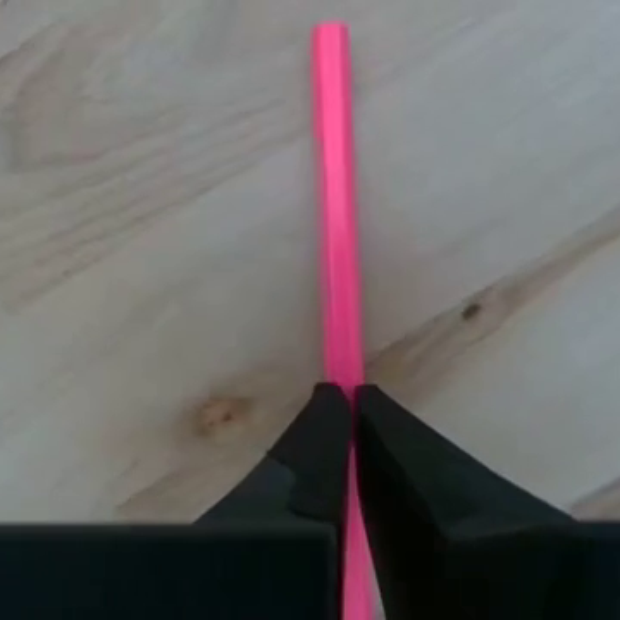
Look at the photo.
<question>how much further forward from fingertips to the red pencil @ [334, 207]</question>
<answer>0.5 inches.</answer>
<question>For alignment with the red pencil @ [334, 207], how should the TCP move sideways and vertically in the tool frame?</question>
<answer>Left 0.1 inches, then up 1.5 inches.</answer>
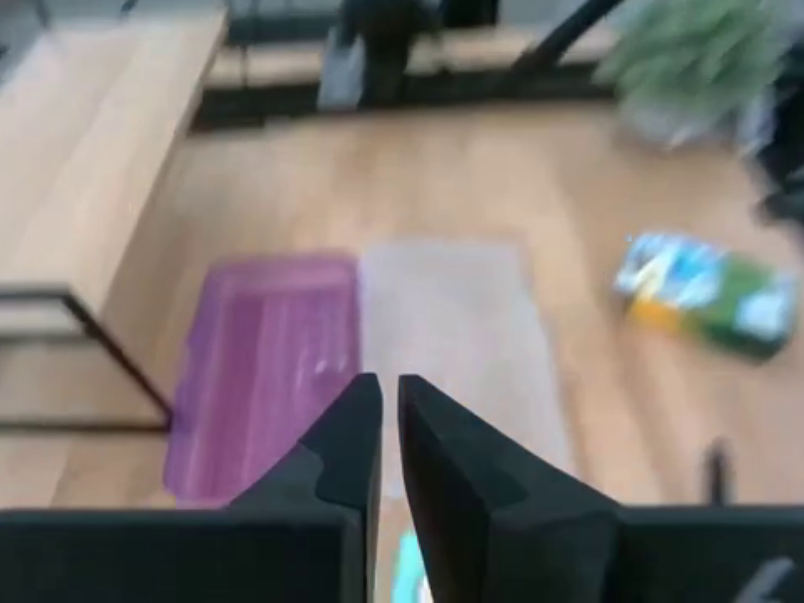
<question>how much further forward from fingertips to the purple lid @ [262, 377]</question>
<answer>11.4 inches.</answer>
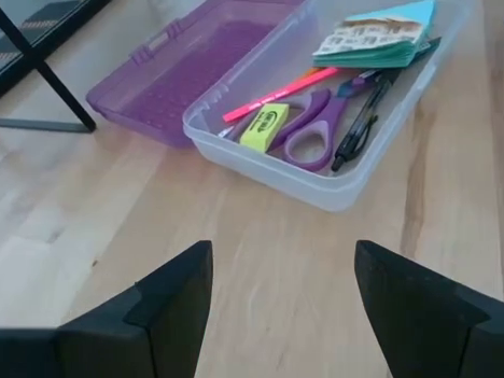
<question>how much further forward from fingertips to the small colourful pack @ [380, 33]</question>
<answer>8.0 inches.</answer>
